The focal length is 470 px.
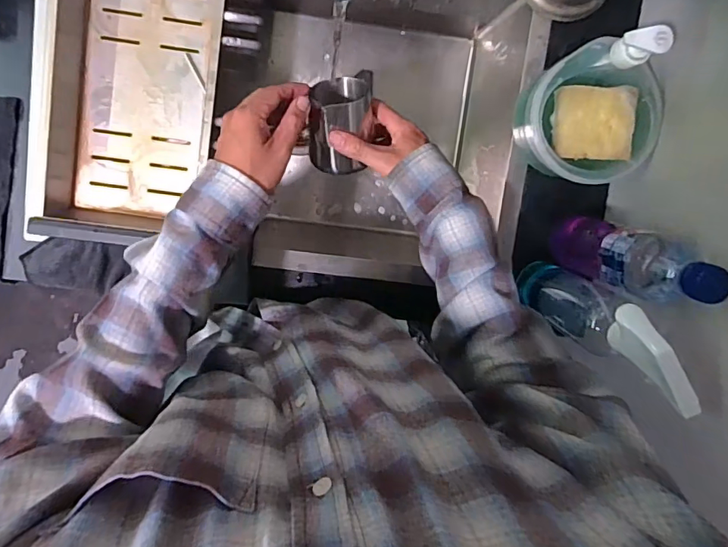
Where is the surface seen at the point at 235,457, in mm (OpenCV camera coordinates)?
(-81, 113, 306)

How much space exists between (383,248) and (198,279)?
0.485 meters

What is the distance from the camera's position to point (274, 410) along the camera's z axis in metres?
0.380

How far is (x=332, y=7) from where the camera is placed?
0.665m

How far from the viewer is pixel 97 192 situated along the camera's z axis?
1.938ft

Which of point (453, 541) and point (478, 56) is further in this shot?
point (478, 56)

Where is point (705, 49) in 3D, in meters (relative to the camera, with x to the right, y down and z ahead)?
(0.341, -0.225, 0.451)

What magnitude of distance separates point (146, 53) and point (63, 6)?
9.8 cm

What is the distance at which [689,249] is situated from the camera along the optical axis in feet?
1.484

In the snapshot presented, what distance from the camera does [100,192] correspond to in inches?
23.30

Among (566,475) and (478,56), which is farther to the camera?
(478,56)

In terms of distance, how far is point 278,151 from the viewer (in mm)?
434

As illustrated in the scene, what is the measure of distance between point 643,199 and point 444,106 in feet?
1.136

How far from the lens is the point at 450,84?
0.735 meters

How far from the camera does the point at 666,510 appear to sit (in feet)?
0.948

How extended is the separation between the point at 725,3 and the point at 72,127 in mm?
732

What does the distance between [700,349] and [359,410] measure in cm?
33.0

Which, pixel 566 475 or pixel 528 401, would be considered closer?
pixel 566 475

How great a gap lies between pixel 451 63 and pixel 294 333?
1.696 ft

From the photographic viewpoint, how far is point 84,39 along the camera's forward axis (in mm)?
544

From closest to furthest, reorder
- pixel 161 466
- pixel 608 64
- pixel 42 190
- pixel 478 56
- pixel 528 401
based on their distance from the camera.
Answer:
pixel 161 466 → pixel 528 401 → pixel 608 64 → pixel 42 190 → pixel 478 56

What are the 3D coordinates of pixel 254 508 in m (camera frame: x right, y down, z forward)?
(-0.060, 0.126, 0.271)

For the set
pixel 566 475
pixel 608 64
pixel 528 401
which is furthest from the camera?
pixel 608 64
